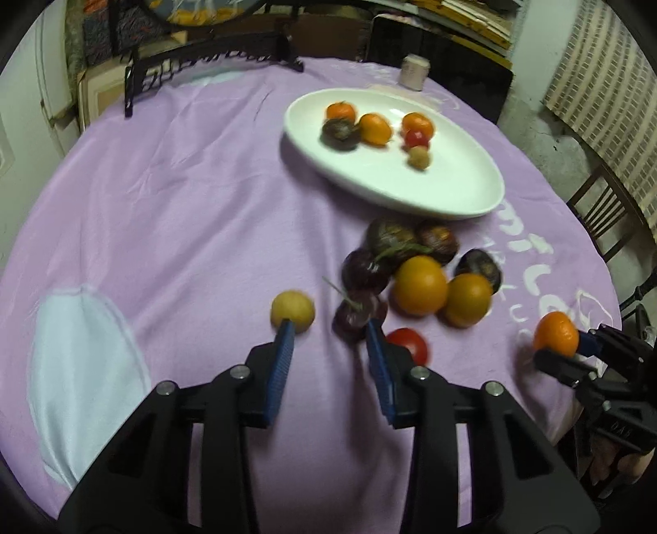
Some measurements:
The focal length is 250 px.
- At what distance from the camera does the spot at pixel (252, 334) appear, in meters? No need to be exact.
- 0.13 m
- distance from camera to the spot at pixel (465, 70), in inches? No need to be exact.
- 37 in
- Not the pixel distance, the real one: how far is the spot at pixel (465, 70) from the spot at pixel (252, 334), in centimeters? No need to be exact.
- 156 cm
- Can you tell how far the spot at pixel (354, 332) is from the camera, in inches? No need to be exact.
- 5 in
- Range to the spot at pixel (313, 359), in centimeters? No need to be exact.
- 13 cm
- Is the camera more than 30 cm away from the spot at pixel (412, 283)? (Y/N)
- N
